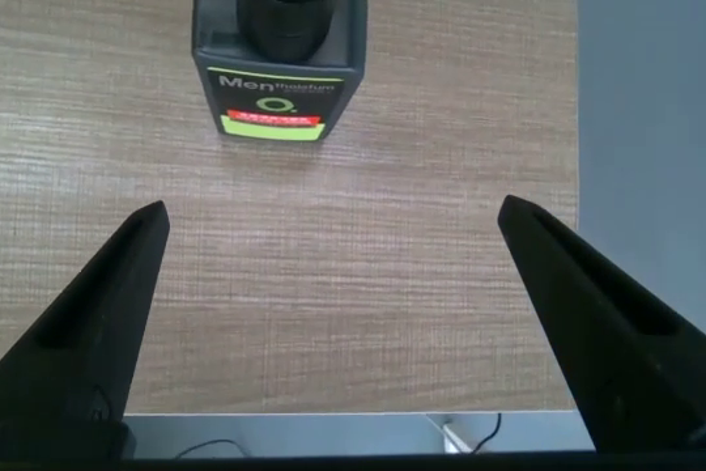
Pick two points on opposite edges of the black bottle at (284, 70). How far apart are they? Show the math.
Actual size ≈ 6.0 cm
Edges: (198, 70), (364, 70)
Apparent size = 364 - 198 = 166 px
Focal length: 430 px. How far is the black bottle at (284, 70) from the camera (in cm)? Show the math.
Distance = focal length * actual size / apparent size = 430 * 6.0 / 166 = 15.5 cm
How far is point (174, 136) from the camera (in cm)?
23.8
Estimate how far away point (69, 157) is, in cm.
23.1
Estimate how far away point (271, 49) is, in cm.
14.2
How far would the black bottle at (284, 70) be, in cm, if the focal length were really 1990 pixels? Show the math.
Distance = focal length * actual size / apparent size = 1990 * 6.0 / 166 = 71.9 cm
